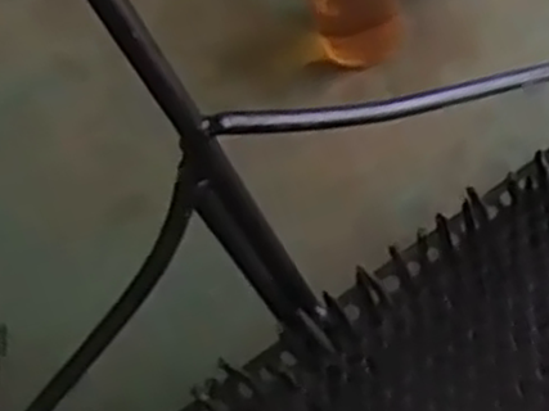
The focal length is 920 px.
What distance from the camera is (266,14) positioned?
651 millimetres

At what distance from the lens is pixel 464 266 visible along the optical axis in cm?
43.0

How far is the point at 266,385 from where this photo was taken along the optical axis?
42.3 centimetres

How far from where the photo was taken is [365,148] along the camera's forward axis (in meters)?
0.546

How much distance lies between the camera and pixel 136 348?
530mm

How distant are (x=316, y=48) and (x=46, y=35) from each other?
0.605ft

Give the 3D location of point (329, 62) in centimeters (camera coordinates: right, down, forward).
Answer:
(3.8, -9.2, 60.6)

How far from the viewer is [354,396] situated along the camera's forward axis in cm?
41.6

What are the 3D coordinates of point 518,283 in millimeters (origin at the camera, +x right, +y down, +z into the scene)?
(114, 36, 415)

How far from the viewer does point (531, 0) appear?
59.7 cm

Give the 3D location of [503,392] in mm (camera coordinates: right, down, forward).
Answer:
(101, 83, 393)

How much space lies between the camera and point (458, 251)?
1.421ft

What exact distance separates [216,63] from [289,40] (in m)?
0.051

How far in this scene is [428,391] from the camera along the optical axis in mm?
406
